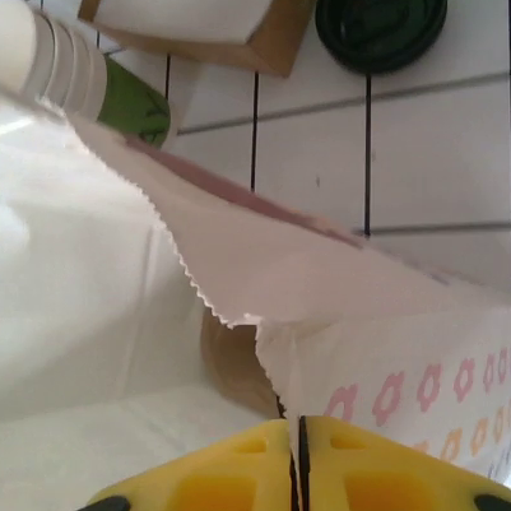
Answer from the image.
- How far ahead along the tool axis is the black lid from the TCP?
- 334 millimetres
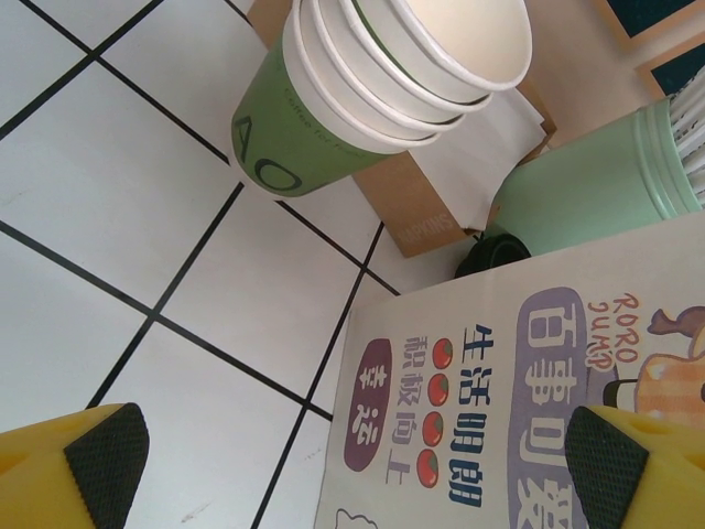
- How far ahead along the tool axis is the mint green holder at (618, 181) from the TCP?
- 234 millimetres
